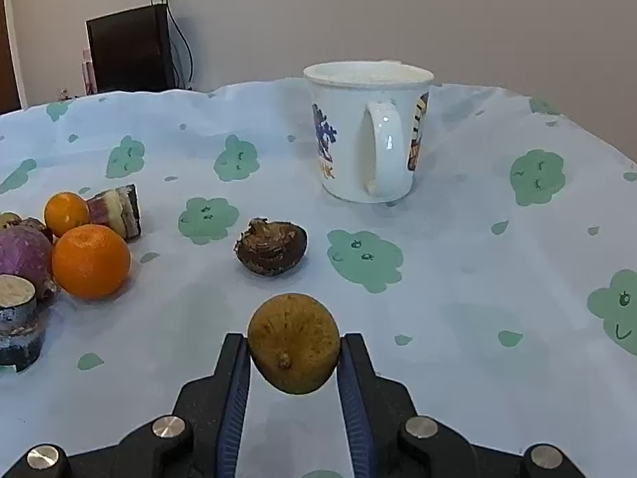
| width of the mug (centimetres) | 7.8 |
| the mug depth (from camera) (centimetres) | 26.7 |
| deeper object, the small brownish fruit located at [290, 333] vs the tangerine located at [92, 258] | tangerine |
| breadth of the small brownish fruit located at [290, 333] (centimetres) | 2.5 |
